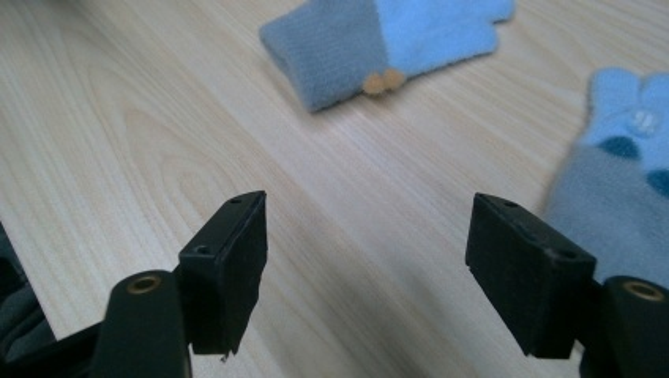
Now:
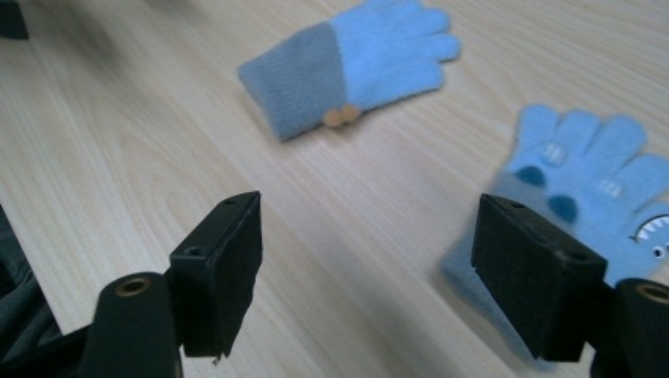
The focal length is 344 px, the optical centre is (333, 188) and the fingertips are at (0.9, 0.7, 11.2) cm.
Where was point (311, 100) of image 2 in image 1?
[348, 63]
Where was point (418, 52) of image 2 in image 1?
[467, 11]
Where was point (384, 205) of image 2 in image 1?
[437, 185]
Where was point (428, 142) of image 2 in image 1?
[484, 112]
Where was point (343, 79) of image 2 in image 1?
[382, 41]
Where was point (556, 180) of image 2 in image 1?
[651, 152]
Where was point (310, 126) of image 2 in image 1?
[347, 94]
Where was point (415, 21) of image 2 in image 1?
out of view
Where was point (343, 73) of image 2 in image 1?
[382, 34]
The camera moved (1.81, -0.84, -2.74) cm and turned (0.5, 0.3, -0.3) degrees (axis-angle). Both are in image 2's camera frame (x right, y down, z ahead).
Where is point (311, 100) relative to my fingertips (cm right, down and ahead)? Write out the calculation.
Same point in image 1: (348, 63)
Lens distortion: small
With the camera's turn undone = (348, 63) rotated by (-0.5, -0.3, 0.3) degrees = (347, 66)
Shift in x = 347 − 311 = 36 px
Pixels from centre = 347 − 333 = 14 px
Depth = (focal length × move right − pixels from centre × move ahead) ÷ shift = (344 × 1.81 − 14 × (-2.74)) ÷ 36 = (622.64 − (-38.36)) ÷ 36 = 661 ÷ 36 = 18.4 cm
Right of the camera = (x − centre x) × depth ÷ focal length = (311 − 333) × 18.4 ÷ 344 = -1.2 cm
Down from the camera = (y − centre y) × depth ÷ focal length = (100 − 188) × 18.4 ÷ 344 = -4.7 cm
From the fingertips = (right, down, depth) − fingertips = (-1.2, -4.7, 18.4) − (0.9, 0.7, 11.2) = (-2.1, -5.4, 7.2) cm
If I closed now, would that point be between the fingertips? no
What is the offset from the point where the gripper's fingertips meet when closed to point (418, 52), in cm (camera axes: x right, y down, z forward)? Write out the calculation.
Same point in image 1: (467, 11)
Lens distortion: small
With the camera's turn undone = (467, 11) rotated by (-0.5, -0.3, 0.3) degrees = (465, 16)
Shift in x = 465 − 418 = 47 px
Pixels from centre = 465 − 333 = 132 px
Depth = (focal length × move right − pixels from centre × move ahead) ÷ shift = (344 × 1.81 − 132 × (-2.74)) ÷ 47 = (622.64 − (-361.68)) ÷ 47 = 984.32 ÷ 47 = 20.9 cm
Right of the camera = (x − centre x) × depth ÷ focal length = (418 − 333) × 20.9 ÷ 344 = 5.2 cm
Down from the camera = (y − centre y) × depth ÷ focal length = (52 − 188) × 20.9 ÷ 344 = -8.3 cm
From the fingertips = (right, down, depth) − fingertips = (5.2, -8.3, 20.9) − (0.9, 0.7, 11.2) = (4.3, -9.0, 9.7) cm
If I closed now, would that point be between the fingertips? no
